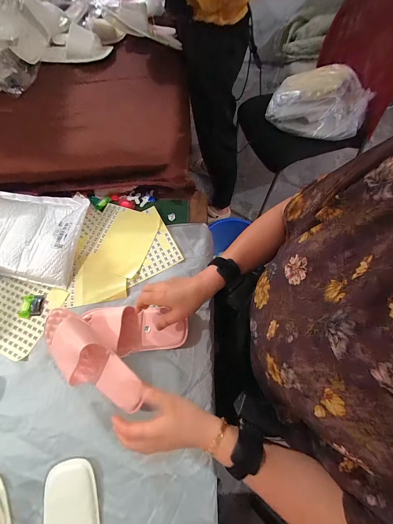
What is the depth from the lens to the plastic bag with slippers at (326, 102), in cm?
98.9
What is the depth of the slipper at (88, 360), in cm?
40.7
